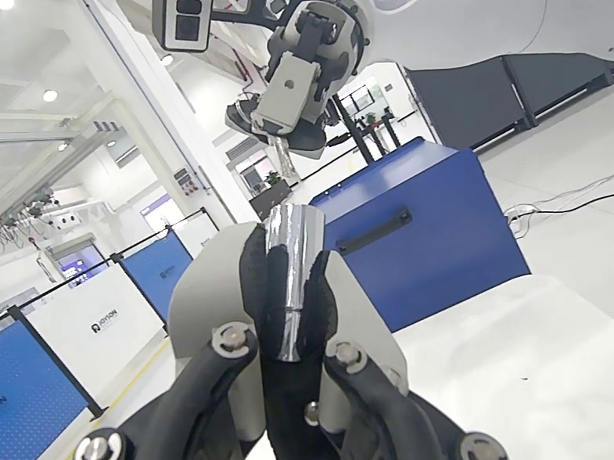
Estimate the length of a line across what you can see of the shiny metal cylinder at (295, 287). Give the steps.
True span ≈ 5.0 cm
Edge pixels: (295, 205), (295, 361)
Apparent span = 361 - 205 = 156 px
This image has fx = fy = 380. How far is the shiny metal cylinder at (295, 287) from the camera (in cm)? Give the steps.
Distance from the camera = focal length × true span / apparent span = 380 × 5.0 / 156 = 12.2 cm
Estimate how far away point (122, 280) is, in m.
4.344
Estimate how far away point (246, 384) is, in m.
0.088
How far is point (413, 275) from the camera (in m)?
0.673
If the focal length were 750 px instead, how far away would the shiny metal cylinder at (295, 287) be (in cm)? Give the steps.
Distance from the camera = focal length × true span / apparent span = 750 × 5.0 / 156 = 24.0 cm
